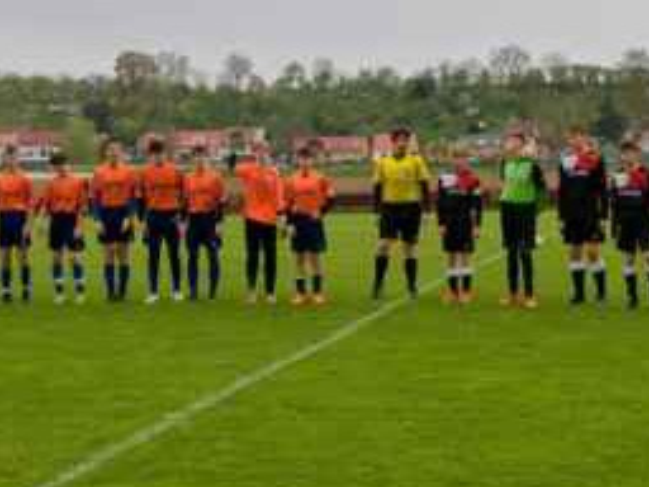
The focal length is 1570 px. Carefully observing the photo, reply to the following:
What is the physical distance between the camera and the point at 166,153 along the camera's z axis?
19.8 metres

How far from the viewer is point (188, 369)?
13.3 m

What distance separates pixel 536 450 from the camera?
9218 mm

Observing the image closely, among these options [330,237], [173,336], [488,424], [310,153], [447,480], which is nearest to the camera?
[447,480]

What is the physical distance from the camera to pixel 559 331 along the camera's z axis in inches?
615

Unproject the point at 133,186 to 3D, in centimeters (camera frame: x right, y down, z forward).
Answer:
(-235, -71, 1972)

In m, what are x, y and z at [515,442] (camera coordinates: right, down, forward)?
(1.15, 1.20, 9.47)

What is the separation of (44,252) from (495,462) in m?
24.5

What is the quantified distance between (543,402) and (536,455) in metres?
2.00

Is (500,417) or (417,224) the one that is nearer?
(500,417)

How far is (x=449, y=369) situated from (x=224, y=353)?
2.42 m

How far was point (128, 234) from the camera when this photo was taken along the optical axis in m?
19.8

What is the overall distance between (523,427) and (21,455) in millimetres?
3087

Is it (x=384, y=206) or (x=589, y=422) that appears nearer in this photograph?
(x=589, y=422)

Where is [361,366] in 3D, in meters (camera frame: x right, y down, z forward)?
(0.31, 1.03, 13.22)

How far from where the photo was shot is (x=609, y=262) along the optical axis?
26.5 m

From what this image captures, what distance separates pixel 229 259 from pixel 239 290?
23.2 ft

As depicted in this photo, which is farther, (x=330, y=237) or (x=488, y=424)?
(x=330, y=237)

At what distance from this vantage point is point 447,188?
61.5 ft

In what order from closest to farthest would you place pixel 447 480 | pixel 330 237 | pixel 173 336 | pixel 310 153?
1. pixel 447 480
2. pixel 173 336
3. pixel 310 153
4. pixel 330 237

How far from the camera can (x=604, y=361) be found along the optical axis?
13.2 meters

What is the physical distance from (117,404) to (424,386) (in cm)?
226

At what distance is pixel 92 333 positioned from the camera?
16306mm
